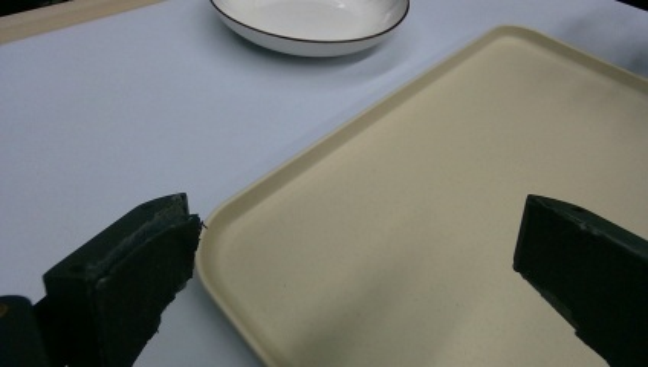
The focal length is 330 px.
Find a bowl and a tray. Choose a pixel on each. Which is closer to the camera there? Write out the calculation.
Bowl: pixel (309, 22), depth ~ 33.5 cm
Tray: pixel (427, 191), depth ~ 21.3 cm
Comparison: 21.3 < 33.5
Closer: tray
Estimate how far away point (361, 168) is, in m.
0.22
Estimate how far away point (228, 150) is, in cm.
22.5
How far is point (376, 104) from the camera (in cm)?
23.9
